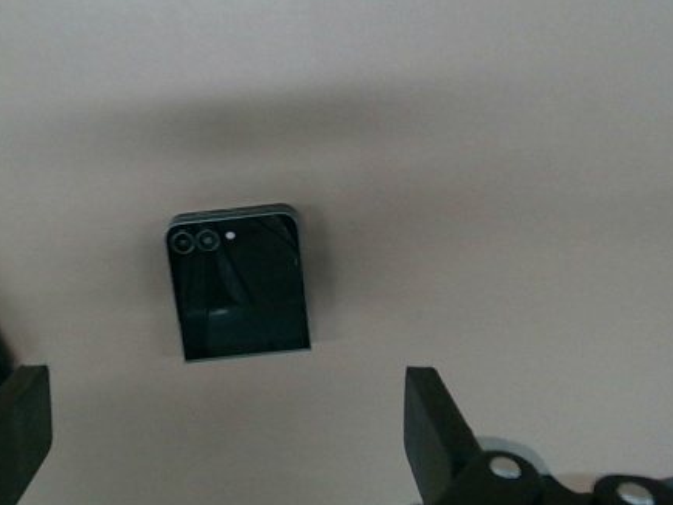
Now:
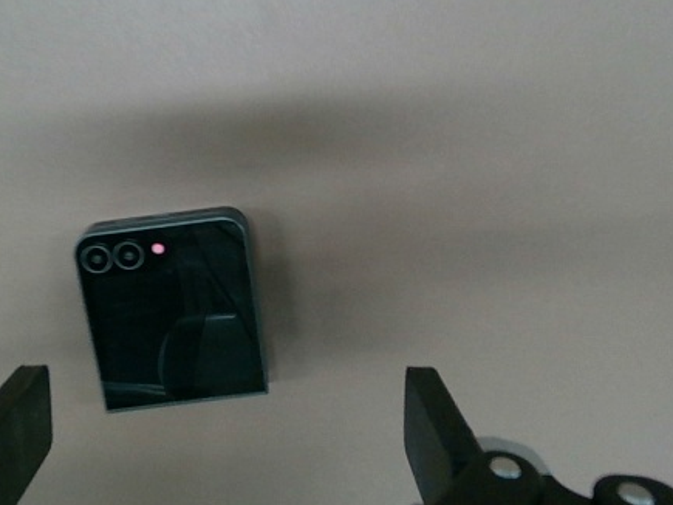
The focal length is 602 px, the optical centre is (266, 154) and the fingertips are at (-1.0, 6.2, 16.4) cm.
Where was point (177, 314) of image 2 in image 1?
[242, 286]
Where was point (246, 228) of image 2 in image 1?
[298, 219]
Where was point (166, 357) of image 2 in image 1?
[232, 319]
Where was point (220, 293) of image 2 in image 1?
[277, 270]
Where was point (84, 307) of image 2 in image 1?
[171, 278]
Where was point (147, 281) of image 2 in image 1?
[220, 259]
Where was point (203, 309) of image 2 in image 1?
[263, 282]
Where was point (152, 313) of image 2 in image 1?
[223, 285]
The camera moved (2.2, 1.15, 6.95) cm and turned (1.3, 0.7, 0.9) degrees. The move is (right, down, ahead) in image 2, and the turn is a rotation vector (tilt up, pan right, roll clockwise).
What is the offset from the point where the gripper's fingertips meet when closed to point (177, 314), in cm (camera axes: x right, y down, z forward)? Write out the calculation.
In image 1: (242, 286)
Lens distortion: small
Corrected for the turn = (242, 286) rotated by (-1.3, -0.7, -0.9) degrees = (237, 301)
Shift in x = 237 − 177 = 60 px
Pixels from centre = 237 − 266 = -29 px
Depth = (focal length × move right − pixels from centre × move ahead) / shift = (602 × 2.2 − (-29) × 6.95) / 60 = (1324.4 − (-201.55)) / 60 = 1525.95 / 60 = 25.4 cm
Right of the camera = (x − centre x) × depth / focal length = (177 − 266) × 25.4 / 602 = -3.8 cm
Down from the camera = (y − centre y) × depth / focal length = (314 − 154) × 25.4 / 602 = 6.8 cm
Offset = (right, down, depth) − fingertips = (-3.8, 6.8, 25.4) − (-1.0, 6.2, 16.4) = (-2.8, 0.6, 9.0) cm
Between the fingers? no
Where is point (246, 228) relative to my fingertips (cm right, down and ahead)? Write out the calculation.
In image 1: (298, 219)
Lens distortion: small
Corrected for the turn = (298, 219) rotated by (-1.3, -0.7, -0.9) degrees = (292, 232)
Shift in x = 292 − 246 = 46 px
Pixels from centre = 292 − 266 = 26 px
Depth = (focal length × move right − pixels from centre × move ahead) / shift = (602 × 2.2 − 26 × 6.95) / 46 = (1324.4 − 180.7) / 46 = 1143.7 / 46 = 24.9 cm
Right of the camera = (x − centre x) × depth / focal length = (246 − 266) × 24.9 / 602 = -0.8 cm
Down from the camera = (y − centre y) × depth / focal length = (228 − 154) × 24.9 / 602 = 3.1 cm
Offset = (right, down, depth) − fingertips = (-0.8, 3.1, 24.9) − (-1.0, 6.2, 16.4) = (0.2, -3.1, 8.5) cm
Between the fingers? no
